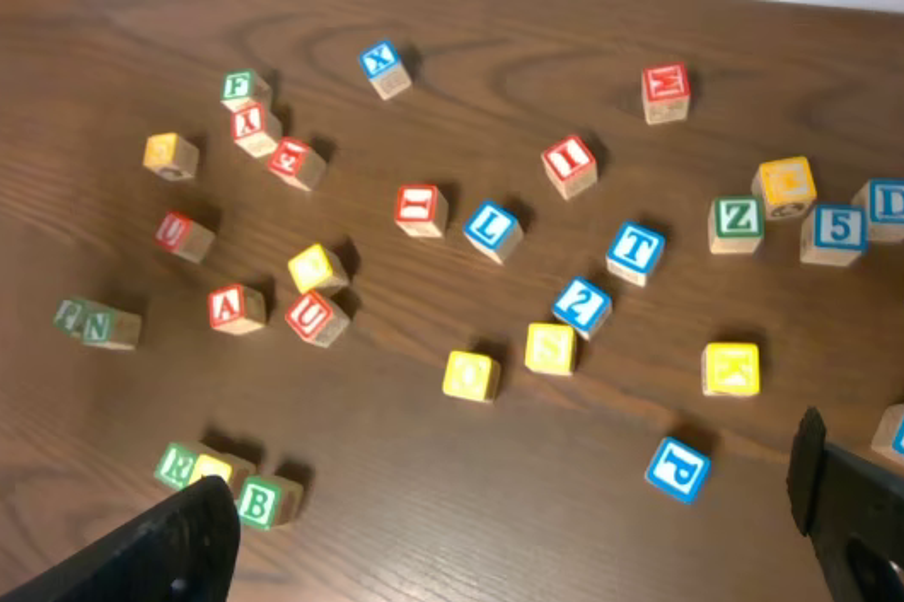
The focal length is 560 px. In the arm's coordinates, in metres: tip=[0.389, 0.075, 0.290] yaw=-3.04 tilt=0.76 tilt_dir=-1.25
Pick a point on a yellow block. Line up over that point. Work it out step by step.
Yellow block: at (550, 343)
Going straight down, the gripper lands at: (594, 490)
Offset right in the image ~ -0.023 m
Offset up in the image ~ 0.093 m
Image right, in the arm's axes = (cos(yaw), sin(yaw)) = (cos(-3.04), sin(-3.04)) = (-0.995, -0.101)
Image up, in the arm's axes = (-sin(yaw), cos(yaw)) = (0.101, -0.995)
Move = offset right * image right + offset up * image up = -0.023 * (-0.995, -0.101) + 0.093 * (0.101, -0.995) = (0.032, -0.090) m
Target = tip + move = (0.389, 0.075) + (0.032, -0.090) = (0.421, -0.015) m
Distance to move = sqrt(0.032**2 + (-0.090)**2) = 0.096 m
Lined up to begin with (within 0.02 m)? 0.096 >= 0.02, so no
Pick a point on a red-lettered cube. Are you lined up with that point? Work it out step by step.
Red-lettered cube: at (568, 159)
Going straight down, the gripper lands at: (594, 490)
Offset right in the image ~ -0.006 m
Offset up in the image ~ 0.227 m
Image right, in the arm's axes = (cos(yaw), sin(yaw)) = (cos(-3.04), sin(-3.04)) = (-0.995, -0.101)
Image up, in the arm's axes = (-sin(yaw), cos(yaw)) = (0.101, -0.995)
Move = offset right * image right + offset up * image up = -0.006 * (-0.995, -0.101) + 0.227 * (0.101, -0.995) = (0.029, -0.225) m
Target = tip + move = (0.389, 0.075) + (0.029, -0.225) = (0.418, -0.150) m
Distance to move = sqrt(0.029**2 + (-0.225)**2) = 0.227 m
Lined up (within 0.02 m)? 0.227 >= 0.02, so no
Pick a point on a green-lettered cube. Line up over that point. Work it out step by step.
Green-lettered cube: at (735, 220)
Going straight down, the gripper lands at: (594, 490)
Offset right in the image ~ 0.102 m
Offset up in the image ~ 0.169 m
Image right, in the arm's axes = (cos(yaw), sin(yaw)) = (cos(-3.04), sin(-3.04)) = (-0.995, -0.101)
Image up, in the arm's axes = (-sin(yaw), cos(yaw)) = (0.101, -0.995)
Move = offset right * image right + offset up * image up = 0.102 * (-0.995, -0.101) + 0.169 * (0.101, -0.995) = (-0.084, -0.178) m
Target = tip + move = (0.389, 0.075) + (-0.084, -0.178) = (0.305, -0.103) m
Distance to move = sqrt((-0.084)**2 + (-0.178)**2) = 0.197 m
Lined up to begin with (within 0.02 m)? 0.197 >= 0.02, so no
